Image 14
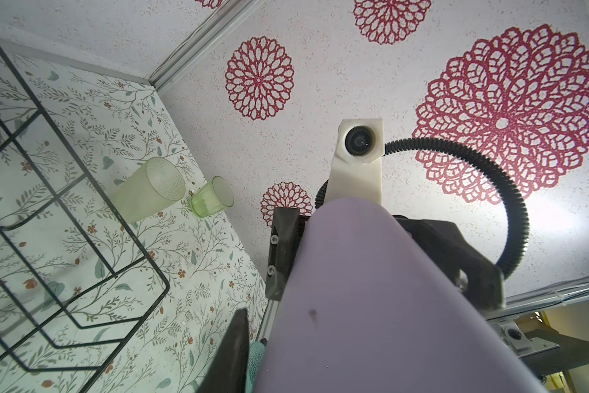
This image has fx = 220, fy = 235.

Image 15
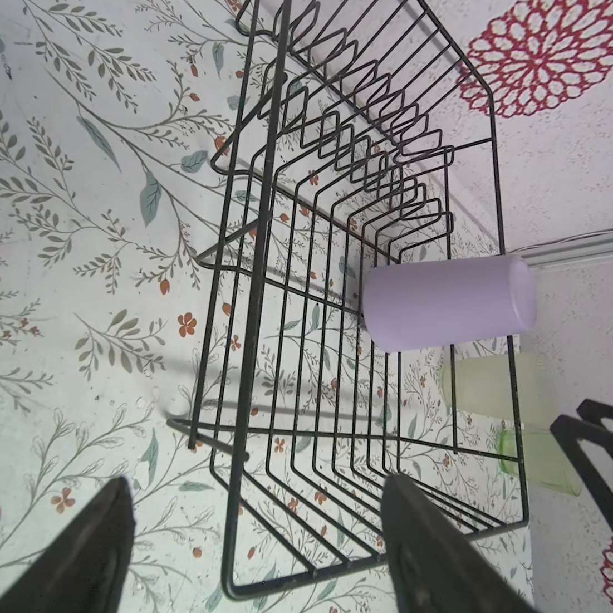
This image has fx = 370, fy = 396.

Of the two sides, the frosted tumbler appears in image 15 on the right.
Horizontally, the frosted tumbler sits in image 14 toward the left.
